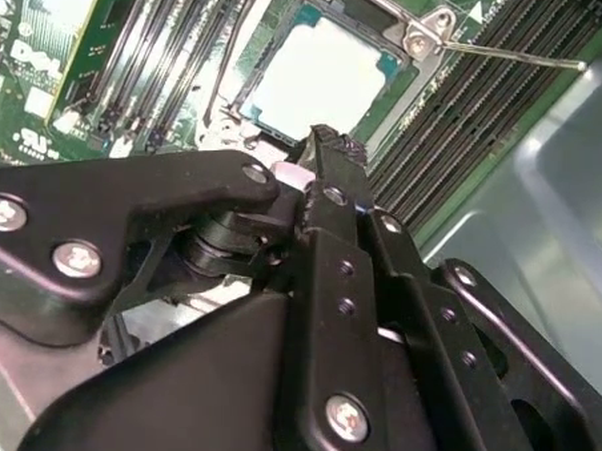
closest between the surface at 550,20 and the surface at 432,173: The surface at 550,20
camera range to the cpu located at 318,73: 204 millimetres
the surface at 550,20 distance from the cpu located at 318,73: 91 millimetres
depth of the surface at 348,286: 88 millimetres
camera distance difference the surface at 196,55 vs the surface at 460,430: 131 millimetres
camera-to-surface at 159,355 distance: 68 millimetres
